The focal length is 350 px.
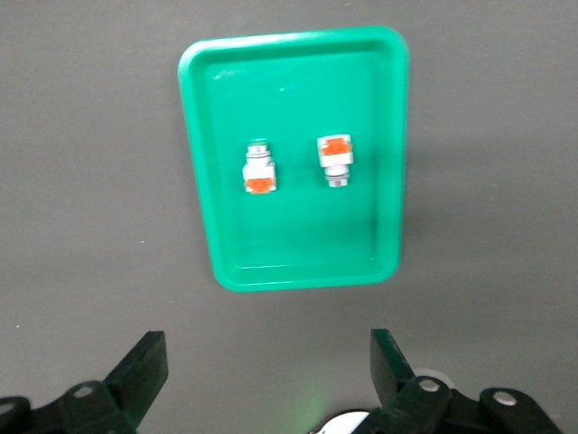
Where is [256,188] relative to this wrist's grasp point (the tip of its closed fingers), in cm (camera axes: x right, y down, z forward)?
(-3.6, -10.4, 28.8)

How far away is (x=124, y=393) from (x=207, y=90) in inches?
15.30

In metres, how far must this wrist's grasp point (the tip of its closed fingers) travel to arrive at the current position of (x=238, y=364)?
0.48

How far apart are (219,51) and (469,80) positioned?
0.30m

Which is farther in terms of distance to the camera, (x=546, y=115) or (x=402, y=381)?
(x=546, y=115)

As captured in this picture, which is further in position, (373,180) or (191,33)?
(373,180)

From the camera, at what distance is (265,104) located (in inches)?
17.37

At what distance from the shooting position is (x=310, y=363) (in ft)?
1.97

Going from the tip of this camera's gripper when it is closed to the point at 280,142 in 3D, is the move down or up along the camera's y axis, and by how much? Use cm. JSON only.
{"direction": "up", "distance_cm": 16.5}

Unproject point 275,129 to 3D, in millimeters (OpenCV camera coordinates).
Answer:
(-21, -118, 453)

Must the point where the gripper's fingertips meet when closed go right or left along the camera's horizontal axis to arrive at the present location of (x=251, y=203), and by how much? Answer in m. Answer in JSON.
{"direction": "left", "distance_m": 0.046}

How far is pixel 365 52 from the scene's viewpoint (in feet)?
1.37

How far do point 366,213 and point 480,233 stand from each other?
0.571 feet

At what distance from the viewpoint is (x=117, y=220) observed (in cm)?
49.9

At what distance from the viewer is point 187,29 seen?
409mm

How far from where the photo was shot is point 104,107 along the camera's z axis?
0.44m

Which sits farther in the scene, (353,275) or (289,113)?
(353,275)

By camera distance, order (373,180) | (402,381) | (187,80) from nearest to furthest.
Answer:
(402,381) < (187,80) < (373,180)

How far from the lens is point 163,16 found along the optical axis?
0.40 metres

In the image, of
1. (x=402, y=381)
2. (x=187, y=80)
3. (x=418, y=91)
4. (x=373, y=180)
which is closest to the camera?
(x=402, y=381)

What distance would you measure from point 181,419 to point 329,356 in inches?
12.21

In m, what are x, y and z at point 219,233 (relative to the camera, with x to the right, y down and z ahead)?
(-0.099, 0.018, 0.483)

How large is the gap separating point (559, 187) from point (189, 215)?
520 millimetres

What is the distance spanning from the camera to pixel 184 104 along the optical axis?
414 millimetres

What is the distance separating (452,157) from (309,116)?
199mm

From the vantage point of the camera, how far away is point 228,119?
447mm

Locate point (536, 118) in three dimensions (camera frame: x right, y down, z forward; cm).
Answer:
(31.7, -13.2, 44.8)
